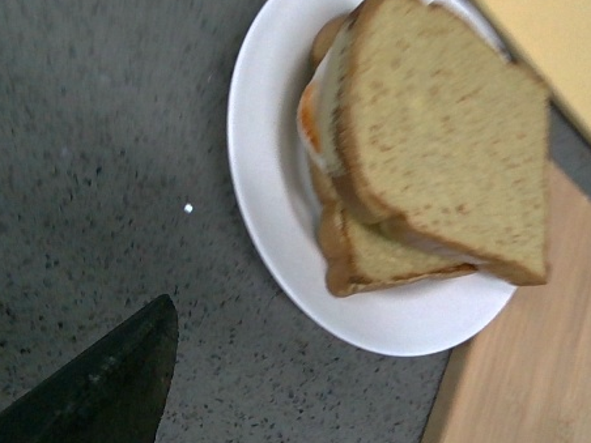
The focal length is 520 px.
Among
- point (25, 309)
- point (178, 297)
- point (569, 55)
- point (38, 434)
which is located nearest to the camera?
point (38, 434)

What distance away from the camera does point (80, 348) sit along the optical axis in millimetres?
199

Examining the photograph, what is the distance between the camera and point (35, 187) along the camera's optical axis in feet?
0.655

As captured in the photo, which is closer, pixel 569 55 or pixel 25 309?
pixel 25 309

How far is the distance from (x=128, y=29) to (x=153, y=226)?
0.275 ft

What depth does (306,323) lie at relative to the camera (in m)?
0.249

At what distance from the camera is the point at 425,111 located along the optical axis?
0.673ft

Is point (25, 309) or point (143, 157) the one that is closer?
point (25, 309)

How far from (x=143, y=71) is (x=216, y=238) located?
3.02 inches

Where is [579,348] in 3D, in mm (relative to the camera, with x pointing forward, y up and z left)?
(332, -85, -190)

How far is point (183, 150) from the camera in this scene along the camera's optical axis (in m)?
0.229

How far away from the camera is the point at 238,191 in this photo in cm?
20.3

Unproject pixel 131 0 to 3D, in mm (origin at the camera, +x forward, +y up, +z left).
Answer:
(228, 94, 69)

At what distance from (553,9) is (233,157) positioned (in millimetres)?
328

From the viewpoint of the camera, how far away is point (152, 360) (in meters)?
0.091

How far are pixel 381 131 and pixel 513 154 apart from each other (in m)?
0.089

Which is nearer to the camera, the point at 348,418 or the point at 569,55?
the point at 348,418

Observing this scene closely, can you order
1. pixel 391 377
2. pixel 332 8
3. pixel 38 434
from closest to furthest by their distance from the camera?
pixel 38 434
pixel 332 8
pixel 391 377

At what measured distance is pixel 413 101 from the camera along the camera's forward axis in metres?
0.202

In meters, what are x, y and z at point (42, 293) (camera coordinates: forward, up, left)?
(0.195, -0.026, 0.091)

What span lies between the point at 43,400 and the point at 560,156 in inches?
15.20

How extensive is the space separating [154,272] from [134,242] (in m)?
0.015

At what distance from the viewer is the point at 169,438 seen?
21.0cm
